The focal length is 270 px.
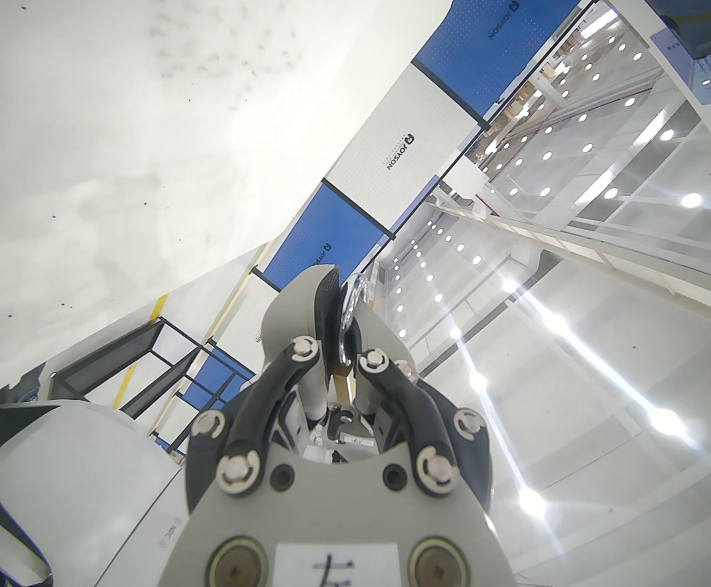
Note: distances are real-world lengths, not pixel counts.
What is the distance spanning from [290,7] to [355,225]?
3.157 m

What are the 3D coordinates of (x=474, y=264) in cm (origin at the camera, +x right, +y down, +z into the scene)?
(448.5, -106.5, 923.1)

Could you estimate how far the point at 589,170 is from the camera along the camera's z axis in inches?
255.95

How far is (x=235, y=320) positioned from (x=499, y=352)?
749.5 centimetres

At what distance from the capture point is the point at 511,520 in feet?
20.511

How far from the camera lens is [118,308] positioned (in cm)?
28.1

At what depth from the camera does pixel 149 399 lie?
188.9 centimetres

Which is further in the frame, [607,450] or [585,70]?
[585,70]

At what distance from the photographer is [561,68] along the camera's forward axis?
24.425 ft

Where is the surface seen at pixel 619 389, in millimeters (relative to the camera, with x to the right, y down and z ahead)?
(6486, 2261, 5839)

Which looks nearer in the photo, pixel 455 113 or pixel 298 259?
pixel 455 113

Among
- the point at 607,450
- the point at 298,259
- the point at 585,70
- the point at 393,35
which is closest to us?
the point at 393,35

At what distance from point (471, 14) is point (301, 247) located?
114.71 inches

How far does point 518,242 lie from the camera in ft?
27.577

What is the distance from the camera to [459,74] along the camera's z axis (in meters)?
2.452

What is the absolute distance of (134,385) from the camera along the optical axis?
2.747m

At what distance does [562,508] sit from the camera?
573.7 centimetres

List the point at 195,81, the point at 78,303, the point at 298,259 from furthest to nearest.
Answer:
the point at 298,259 → the point at 78,303 → the point at 195,81

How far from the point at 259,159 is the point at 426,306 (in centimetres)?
997.3

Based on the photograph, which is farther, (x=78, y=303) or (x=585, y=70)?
(x=585, y=70)

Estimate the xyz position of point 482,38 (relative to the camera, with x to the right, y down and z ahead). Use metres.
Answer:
(1.278, -2.390, 2.294)

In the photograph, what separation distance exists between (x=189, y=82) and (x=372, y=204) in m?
3.138

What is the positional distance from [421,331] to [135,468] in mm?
9648
